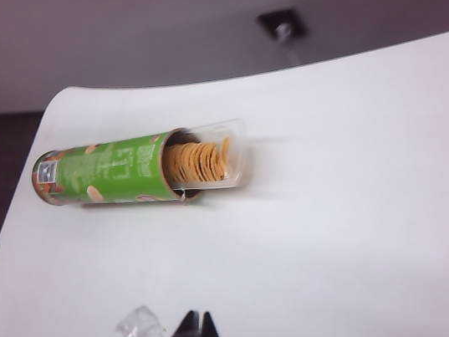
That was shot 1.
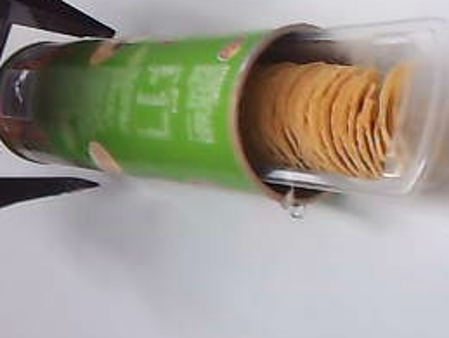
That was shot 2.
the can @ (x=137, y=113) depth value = 33.5 cm
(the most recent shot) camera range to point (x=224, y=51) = 30.9 cm
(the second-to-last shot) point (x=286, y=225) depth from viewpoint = 32.6 cm
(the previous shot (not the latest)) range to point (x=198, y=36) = 94.3 cm
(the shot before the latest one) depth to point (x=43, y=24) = 107.4 cm
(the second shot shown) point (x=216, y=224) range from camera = 39.2 cm
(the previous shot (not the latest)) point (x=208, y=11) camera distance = 83.7 cm
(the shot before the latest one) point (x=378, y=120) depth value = 31.4 cm
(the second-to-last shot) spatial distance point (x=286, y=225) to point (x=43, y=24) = 103.3 cm
